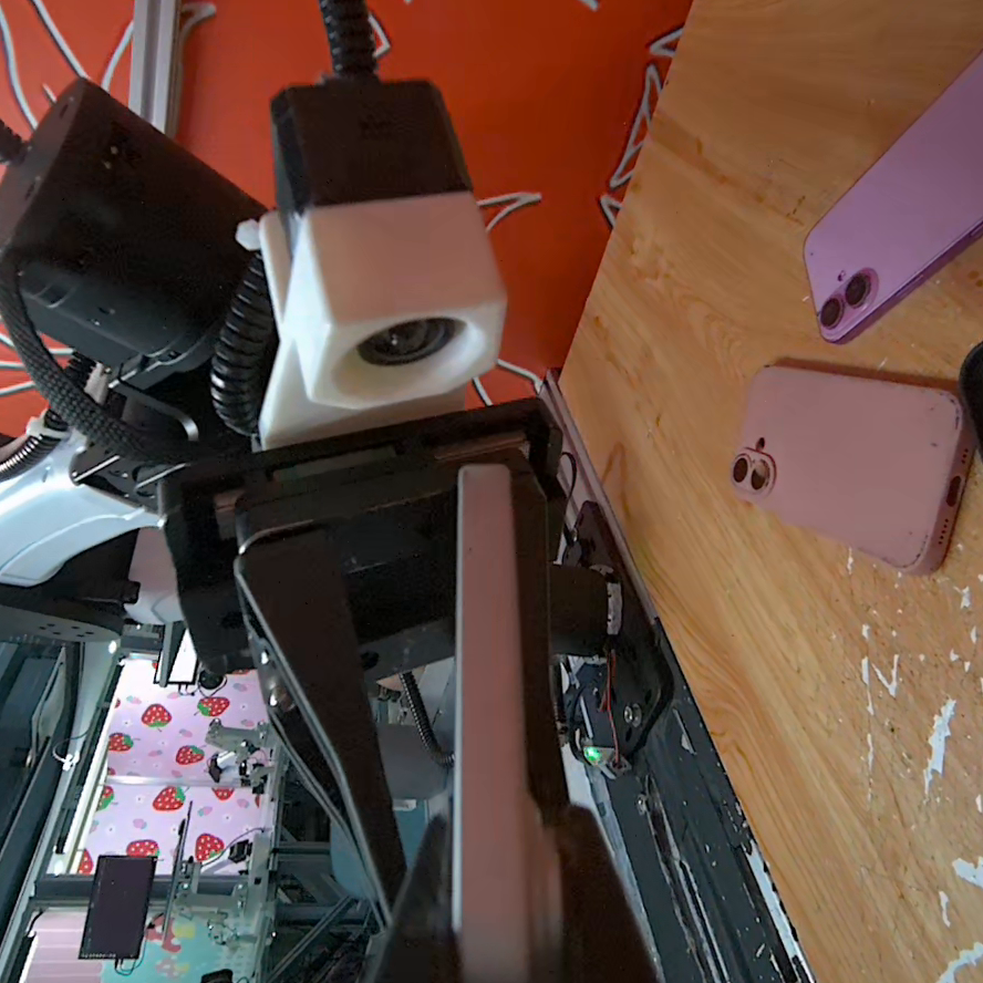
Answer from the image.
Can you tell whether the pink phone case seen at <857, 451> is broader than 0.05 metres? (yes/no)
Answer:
Yes.
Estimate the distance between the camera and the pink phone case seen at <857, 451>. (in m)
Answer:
0.351
